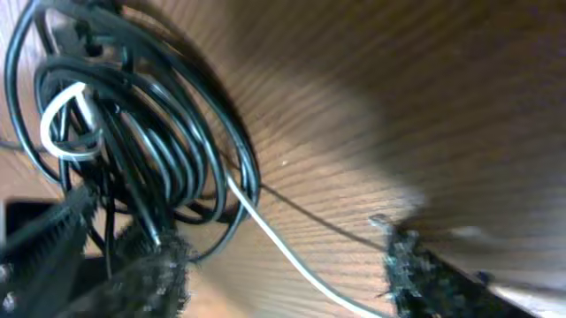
Prompt: Tell me: pixel <328, 137> or pixel <479, 168>, which is nearer the camera?
Response: pixel <479, 168>

Prompt: Find the distance between pixel <476, 130> and the camera.
Response: 6.4 cm

Prompt: Please tell me the depth of the wooden table located at <399, 105> as seen from the camera.
Response: 7.2 cm

Prompt: Check the photo: how much farther is pixel <167, 41> than pixel <563, 97>?
Response: 6.0 cm

Prompt: Do you think pixel <523, 64> or pixel <322, 185> is closer to the camera?
Response: pixel <523, 64>

